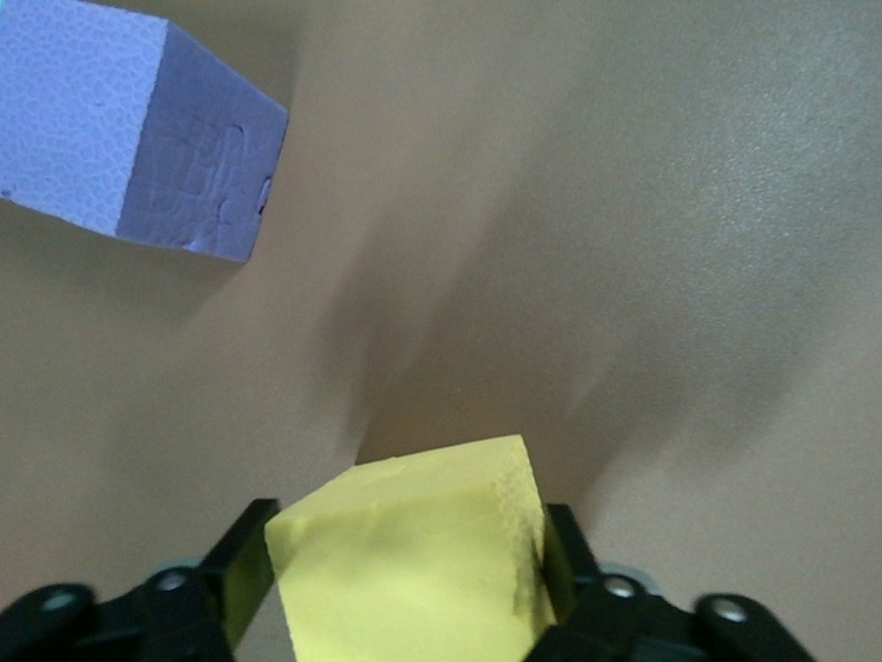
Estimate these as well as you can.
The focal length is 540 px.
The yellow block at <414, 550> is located 4.2 cm from the end effector's fingertips.
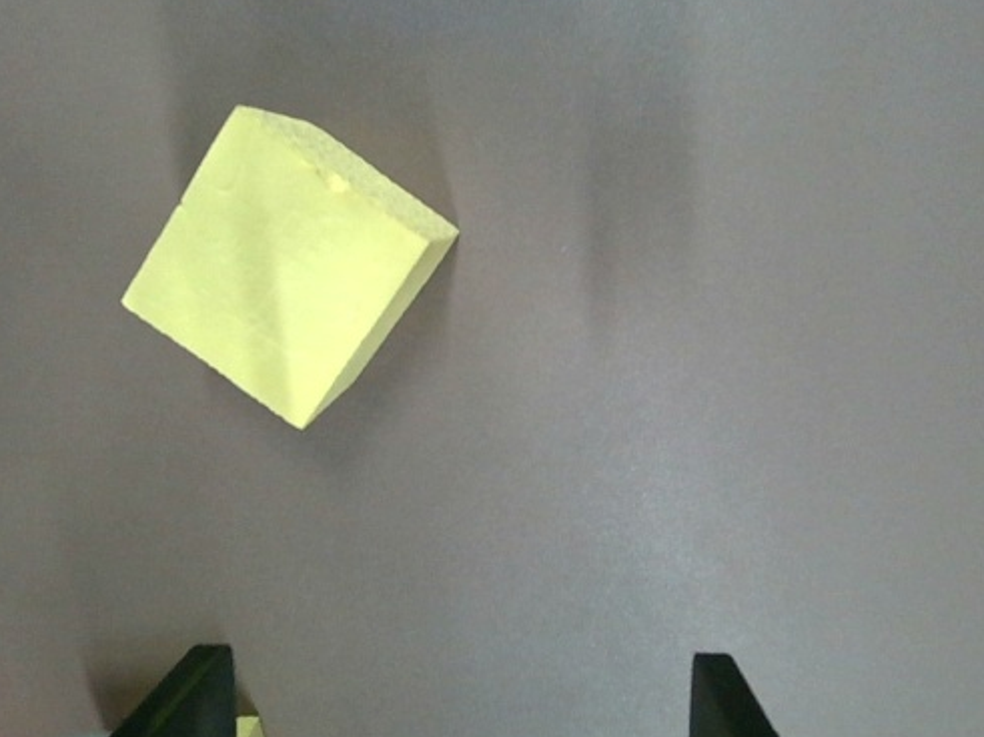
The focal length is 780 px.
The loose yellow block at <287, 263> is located 11.5 cm from the end effector's fingertips.
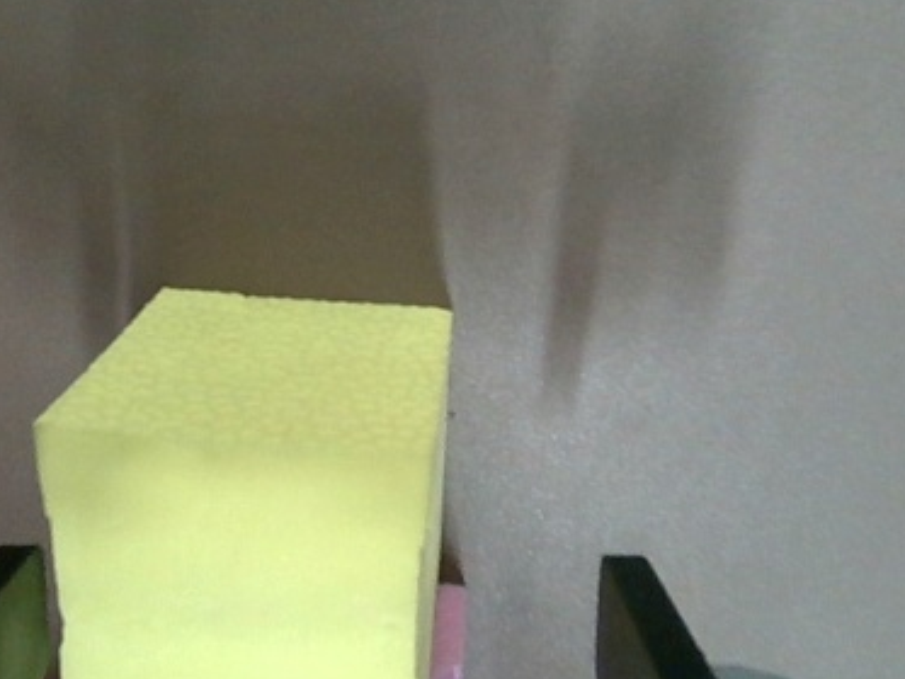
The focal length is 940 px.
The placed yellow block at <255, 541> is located 3.3 cm from the end effector's fingertips.
